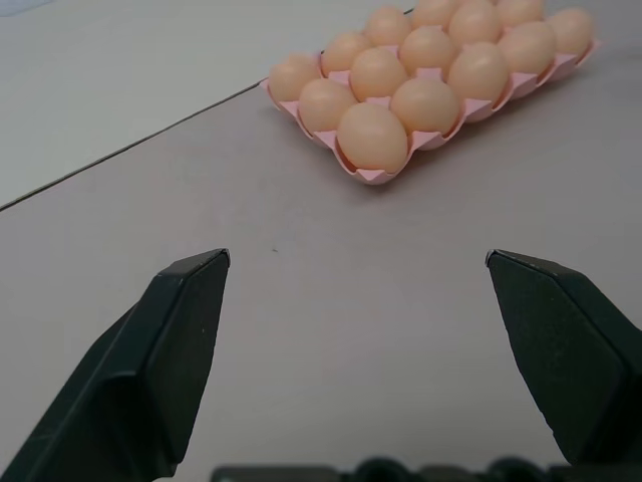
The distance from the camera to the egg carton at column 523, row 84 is 26.1 cm.
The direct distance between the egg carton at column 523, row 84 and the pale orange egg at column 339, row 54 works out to 12.6 cm.
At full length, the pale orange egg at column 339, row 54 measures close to 3.8 cm.
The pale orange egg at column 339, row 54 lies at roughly 27.4 cm from the camera.
